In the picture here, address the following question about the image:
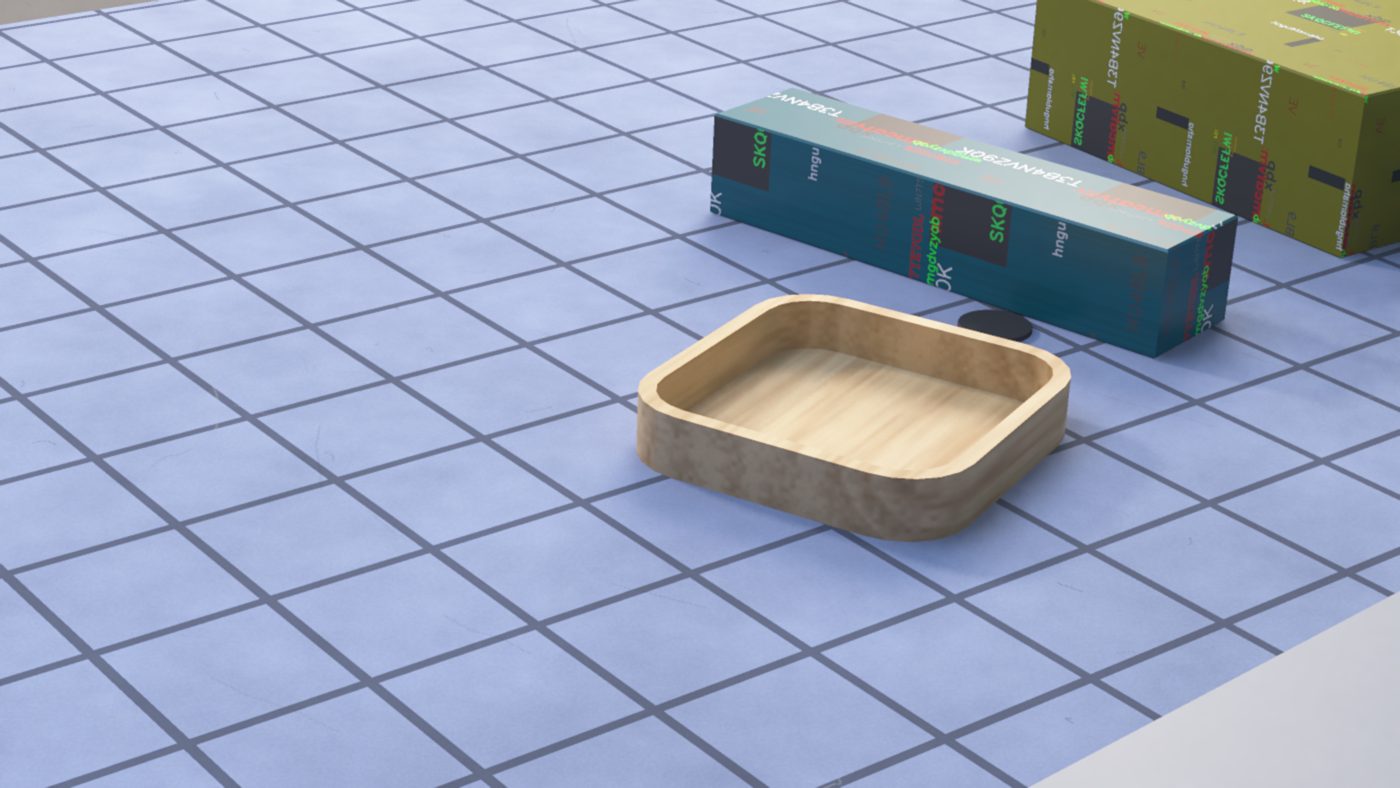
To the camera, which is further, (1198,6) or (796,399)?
(1198,6)

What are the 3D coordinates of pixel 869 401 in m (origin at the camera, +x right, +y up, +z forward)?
(0.051, -0.002, 0.789)

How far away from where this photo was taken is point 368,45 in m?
1.108

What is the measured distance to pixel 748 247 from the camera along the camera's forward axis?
2.988 feet

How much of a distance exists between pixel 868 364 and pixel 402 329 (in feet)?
0.491

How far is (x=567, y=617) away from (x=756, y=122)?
29.7 centimetres

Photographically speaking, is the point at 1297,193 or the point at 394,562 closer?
the point at 394,562

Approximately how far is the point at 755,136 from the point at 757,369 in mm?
136

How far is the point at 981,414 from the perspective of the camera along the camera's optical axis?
0.784 meters

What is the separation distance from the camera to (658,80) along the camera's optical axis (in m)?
1.080

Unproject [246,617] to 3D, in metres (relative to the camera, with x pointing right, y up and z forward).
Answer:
(-0.115, -0.057, 0.661)

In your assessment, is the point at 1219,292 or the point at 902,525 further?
the point at 1219,292

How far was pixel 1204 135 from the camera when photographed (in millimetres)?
963

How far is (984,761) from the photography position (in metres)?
0.613

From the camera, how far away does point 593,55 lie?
1.108 m

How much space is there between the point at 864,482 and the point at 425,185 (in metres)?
0.303

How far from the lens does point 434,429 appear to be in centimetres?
76.6
